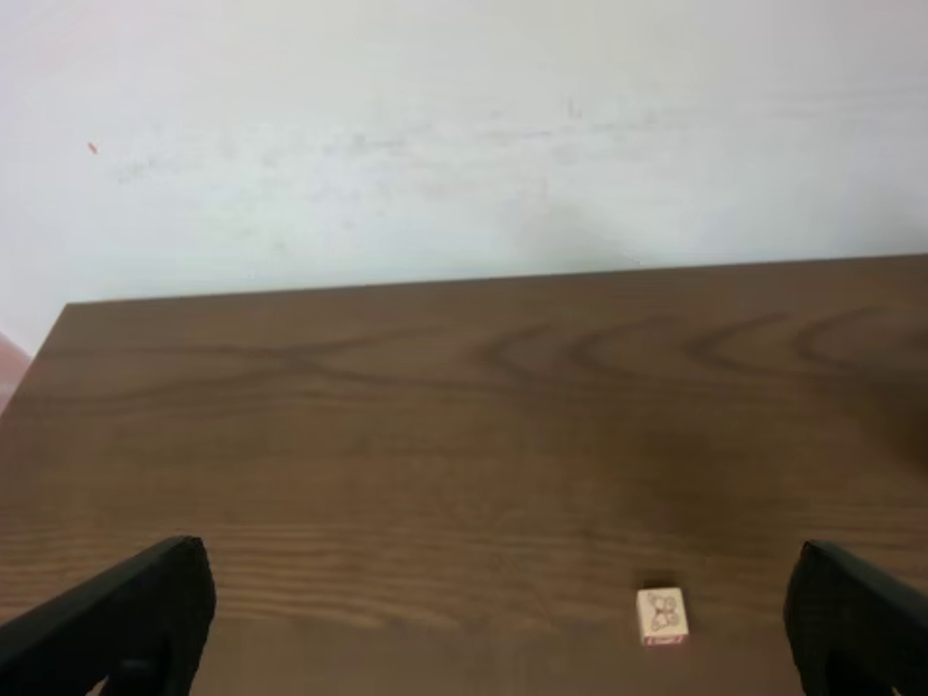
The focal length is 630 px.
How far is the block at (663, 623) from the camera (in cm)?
40.5
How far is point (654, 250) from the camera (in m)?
0.670
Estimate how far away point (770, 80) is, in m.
0.527
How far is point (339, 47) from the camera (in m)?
0.541
